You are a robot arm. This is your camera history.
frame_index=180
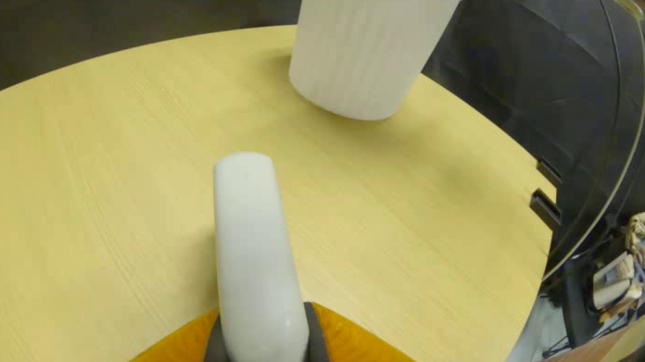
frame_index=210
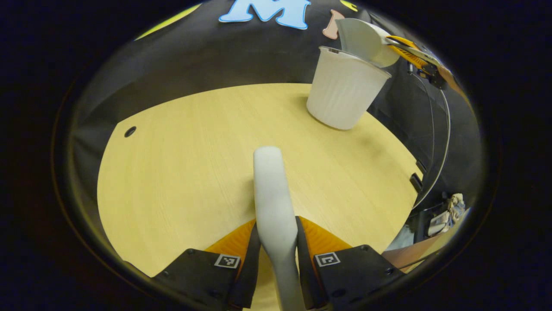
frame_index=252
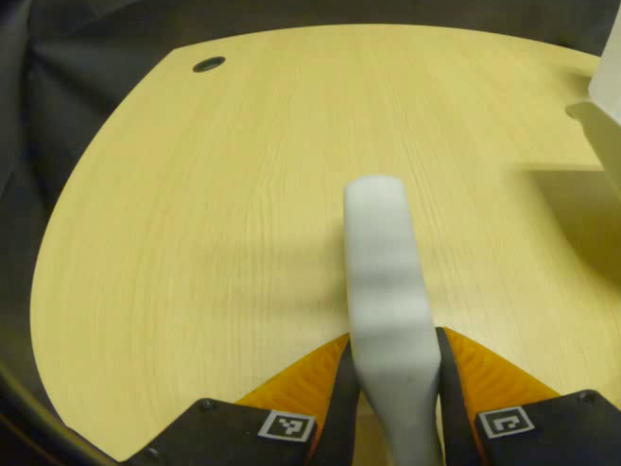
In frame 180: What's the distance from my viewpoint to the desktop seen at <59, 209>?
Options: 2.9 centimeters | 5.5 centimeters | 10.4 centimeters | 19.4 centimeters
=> 19.4 centimeters
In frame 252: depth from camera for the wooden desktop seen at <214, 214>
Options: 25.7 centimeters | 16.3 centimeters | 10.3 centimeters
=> 25.7 centimeters
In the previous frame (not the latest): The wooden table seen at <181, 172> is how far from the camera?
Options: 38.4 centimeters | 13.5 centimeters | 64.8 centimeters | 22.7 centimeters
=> 22.7 centimeters
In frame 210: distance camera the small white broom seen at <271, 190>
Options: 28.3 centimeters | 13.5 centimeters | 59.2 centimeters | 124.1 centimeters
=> 13.5 centimeters
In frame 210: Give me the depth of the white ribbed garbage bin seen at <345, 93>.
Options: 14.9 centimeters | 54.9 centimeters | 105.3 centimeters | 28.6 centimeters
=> 28.6 centimeters
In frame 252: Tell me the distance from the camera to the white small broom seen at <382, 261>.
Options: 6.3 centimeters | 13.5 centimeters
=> 13.5 centimeters
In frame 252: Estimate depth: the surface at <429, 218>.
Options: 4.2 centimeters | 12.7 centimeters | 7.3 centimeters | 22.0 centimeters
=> 22.0 centimeters
